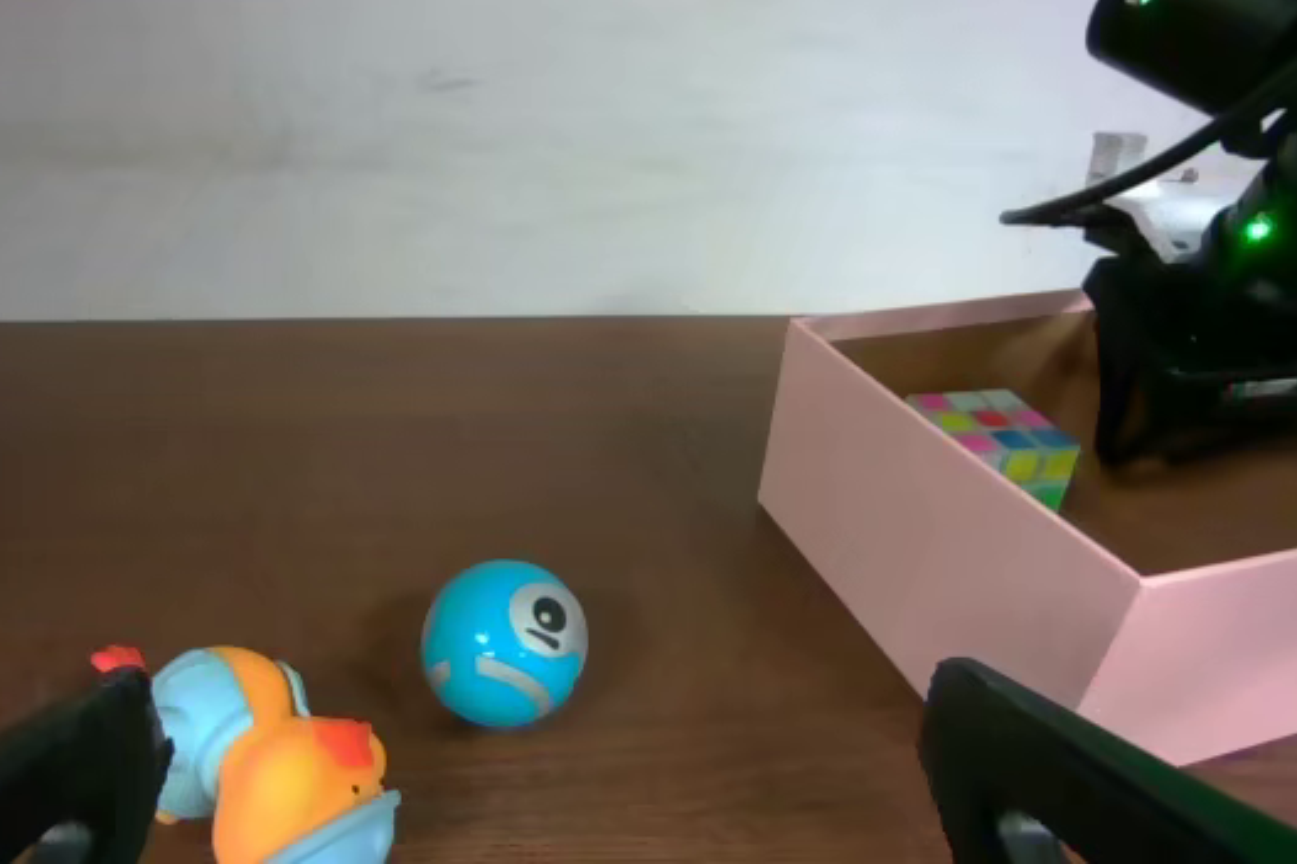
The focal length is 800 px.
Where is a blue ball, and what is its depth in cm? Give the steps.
Position in the image: (508, 626)
Edges: (467, 716), (541, 569)
Size in pixels = √((541 - 467)² + (716 - 569)²) = 165 px
Actual size ≈ 5.4 cm
Depth = focal length · actual size / size in pixels = 800 · 5.4 / 165 = 26.2 cm
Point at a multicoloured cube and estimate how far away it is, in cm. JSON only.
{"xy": [995, 424], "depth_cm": 36.2}
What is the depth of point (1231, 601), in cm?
24.0
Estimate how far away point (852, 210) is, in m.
0.593
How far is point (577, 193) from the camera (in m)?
0.576
